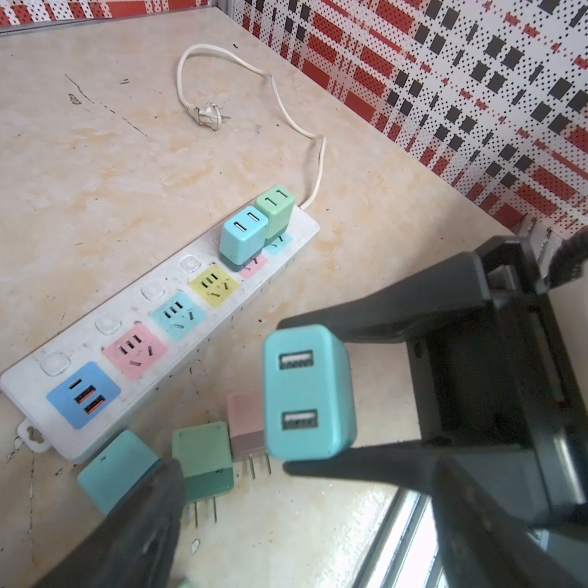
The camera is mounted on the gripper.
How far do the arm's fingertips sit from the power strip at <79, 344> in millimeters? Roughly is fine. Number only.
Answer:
231
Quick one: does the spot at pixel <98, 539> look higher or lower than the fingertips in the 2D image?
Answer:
lower
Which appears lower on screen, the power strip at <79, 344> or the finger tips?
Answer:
the finger tips
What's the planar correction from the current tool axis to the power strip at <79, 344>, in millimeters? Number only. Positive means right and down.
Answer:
[-171, 60]
